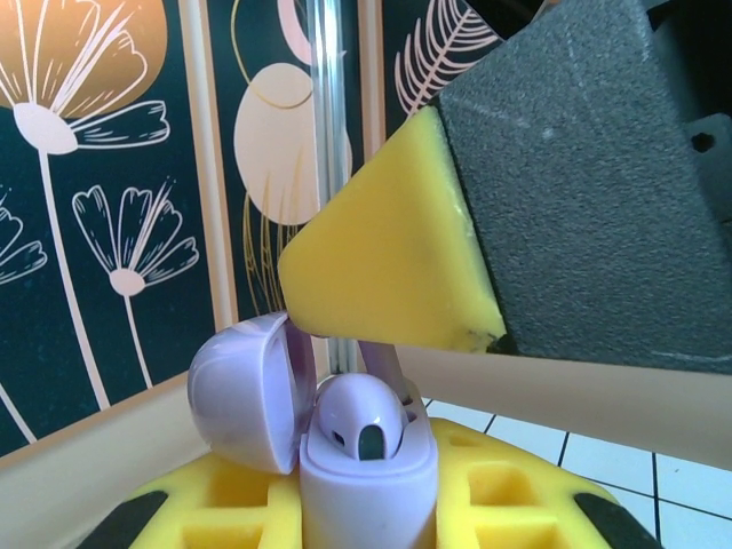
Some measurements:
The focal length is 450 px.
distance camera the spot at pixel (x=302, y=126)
Close to 74.8 cm.
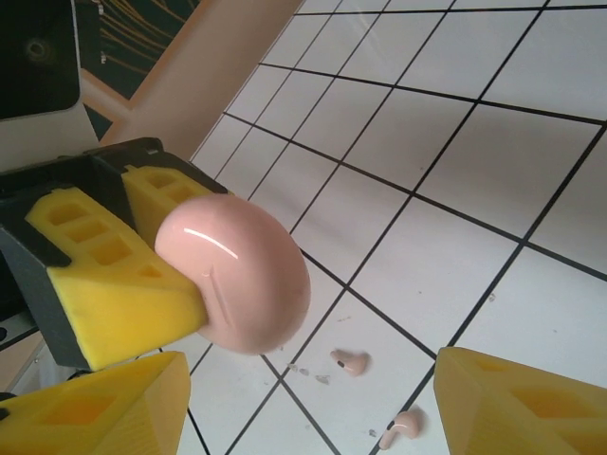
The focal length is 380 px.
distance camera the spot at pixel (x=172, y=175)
Close to 14.3 cm.
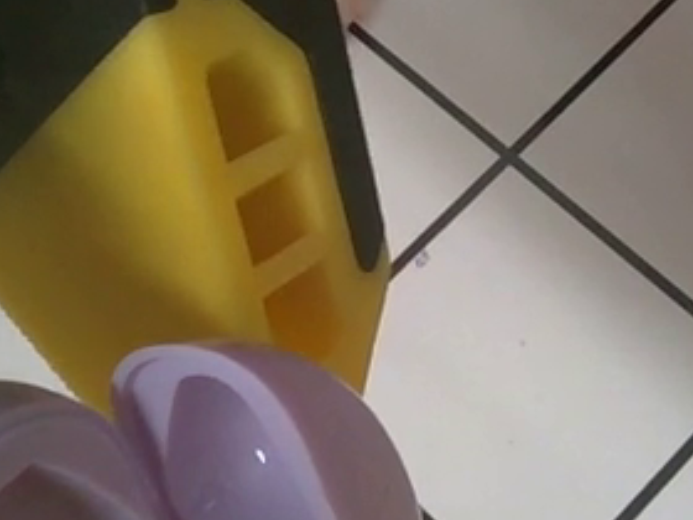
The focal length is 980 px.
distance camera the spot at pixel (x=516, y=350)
Close to 29.1 cm.
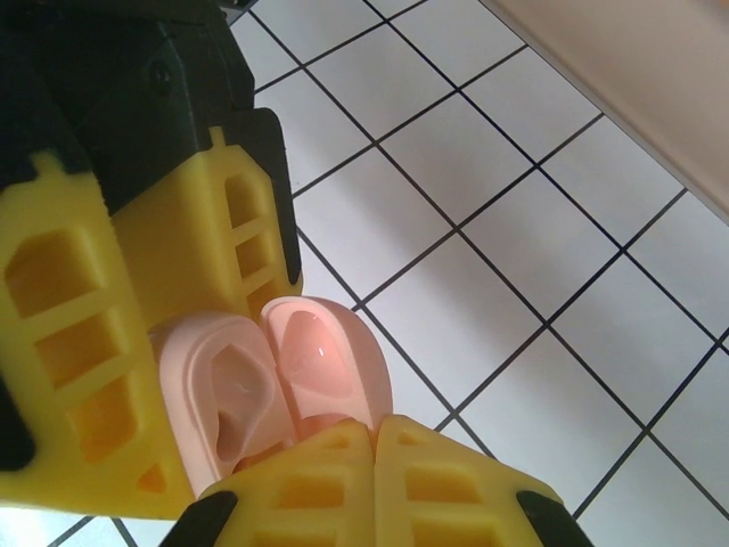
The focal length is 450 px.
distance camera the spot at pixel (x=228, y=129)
Close to 8.5 cm.
